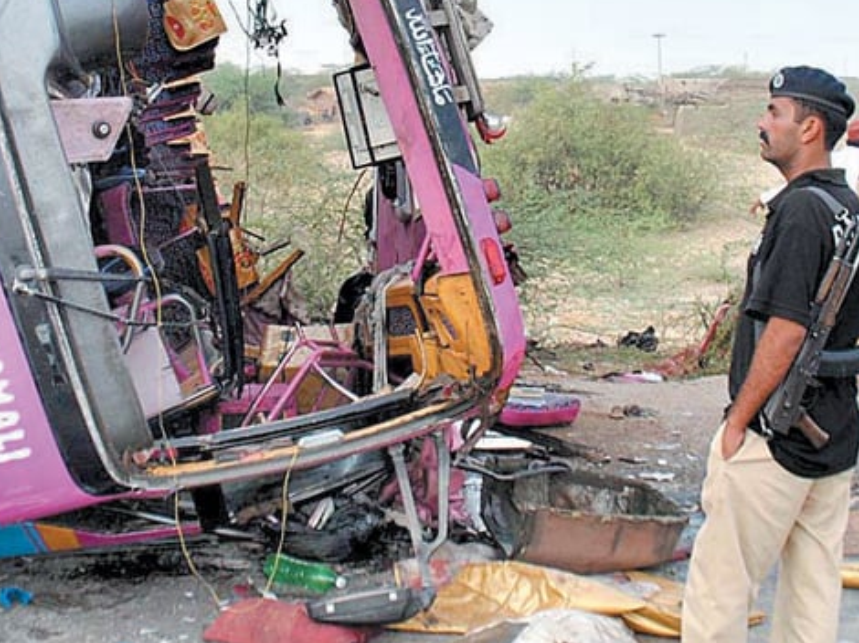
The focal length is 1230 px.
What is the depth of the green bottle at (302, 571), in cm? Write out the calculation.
Edge pixels: (262, 569), (344, 582)
True span ≈ 26.9 cm
Span in pixels = √((344 − 262)² + (582 − 569)²) = 83 px
Distance from the camera = focal length × true span ÷ span in pixels = 1230 × 26.9 ÷ 83 = 398.6 cm
